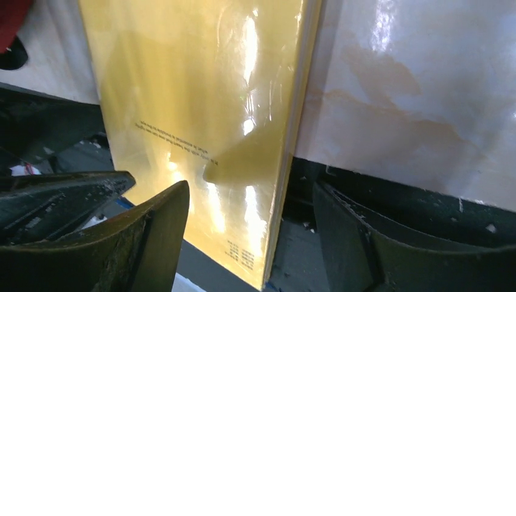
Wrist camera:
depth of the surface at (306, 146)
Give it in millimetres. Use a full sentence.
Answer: The depth of the surface at (306, 146) is 122 millimetres.
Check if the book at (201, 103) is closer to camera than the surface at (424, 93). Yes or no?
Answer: No.
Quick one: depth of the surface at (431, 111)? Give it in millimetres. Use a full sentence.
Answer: Relative to the camera, the surface at (431, 111) sits at a depth of 88 millimetres.
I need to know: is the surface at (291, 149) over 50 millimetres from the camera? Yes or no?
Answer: Yes.
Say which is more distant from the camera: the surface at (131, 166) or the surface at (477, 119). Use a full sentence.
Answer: Checking the surface at (131, 166) against the surface at (477, 119), the farther from the camera turns out to be the surface at (131, 166).
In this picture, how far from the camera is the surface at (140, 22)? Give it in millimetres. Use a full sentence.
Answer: The surface at (140, 22) appears at a camera distance of 132 millimetres.
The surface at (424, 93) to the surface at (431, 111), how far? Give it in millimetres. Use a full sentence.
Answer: The vector from the surface at (424, 93) to the surface at (431, 111) has a length of 7 millimetres.
